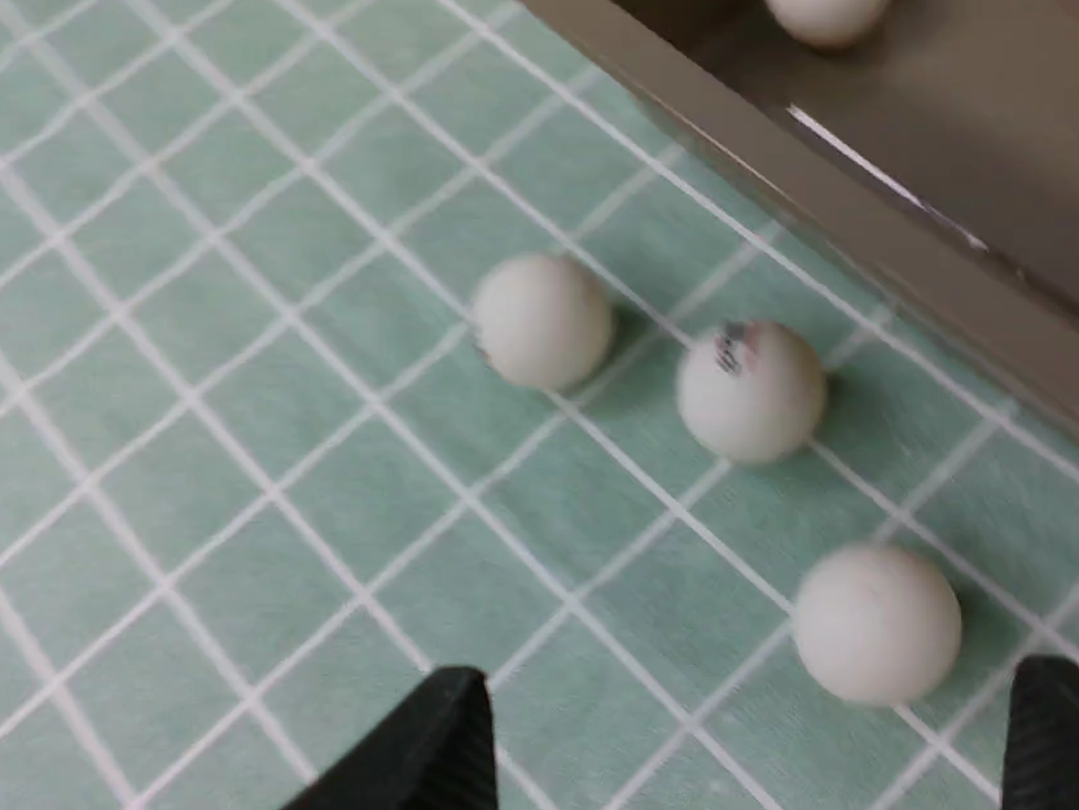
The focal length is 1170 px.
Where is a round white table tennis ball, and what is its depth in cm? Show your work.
Pixel: (880, 616)
Opposite edges: (794, 625), (961, 625)
Span in pixels = 961 - 794 = 167 px
Actual span ≈ 4.1 cm
Distance from the camera = focal length · actual span / span in pixels = 1170 · 4.1 / 167 = 28.7 cm
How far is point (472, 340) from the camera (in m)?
0.375
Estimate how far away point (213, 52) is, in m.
0.451
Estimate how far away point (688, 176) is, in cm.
39.5
